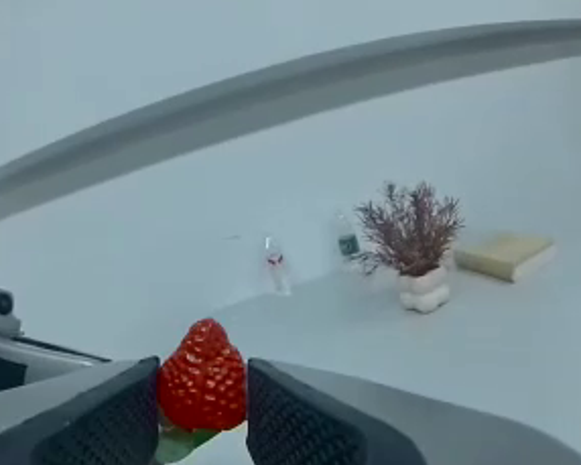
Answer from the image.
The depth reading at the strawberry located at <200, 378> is 10.3 centimeters.
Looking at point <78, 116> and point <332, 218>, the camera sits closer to point <78, 116>.
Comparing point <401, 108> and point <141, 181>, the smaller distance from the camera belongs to point <141, 181>.
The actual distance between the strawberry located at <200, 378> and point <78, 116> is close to 103.4 centimeters.
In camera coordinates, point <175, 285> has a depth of 102.7 centimeters.
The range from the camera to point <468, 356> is 45.7 centimeters.
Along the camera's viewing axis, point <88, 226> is 95.6 centimeters out.
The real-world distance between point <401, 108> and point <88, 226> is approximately 125.9 centimeters.
